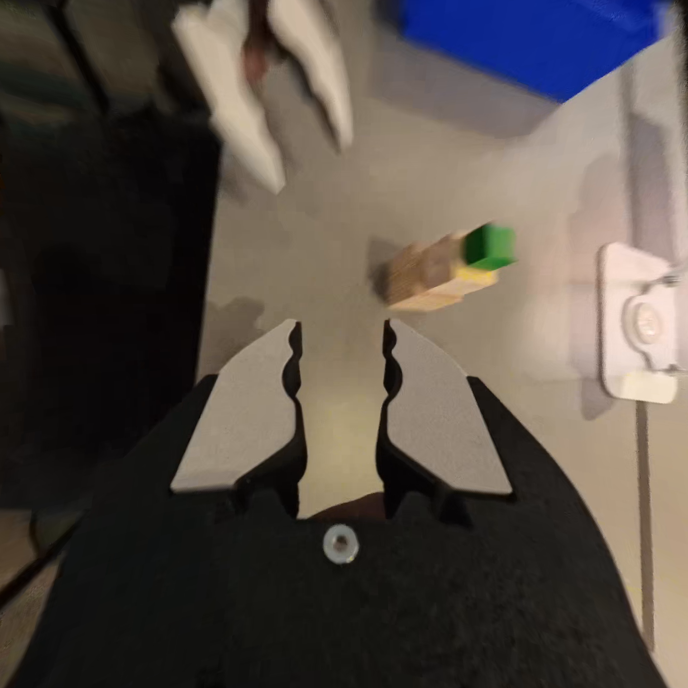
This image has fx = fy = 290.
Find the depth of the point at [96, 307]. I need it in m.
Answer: The depth is 0.317 m.
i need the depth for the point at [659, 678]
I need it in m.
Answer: Estimated at 0.040 m.
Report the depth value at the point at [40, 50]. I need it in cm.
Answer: I'd say 82.4 cm.
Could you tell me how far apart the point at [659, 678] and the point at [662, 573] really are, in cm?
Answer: I'd say 61.7 cm.
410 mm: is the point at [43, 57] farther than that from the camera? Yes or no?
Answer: Yes
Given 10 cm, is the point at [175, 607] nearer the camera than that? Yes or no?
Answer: Yes
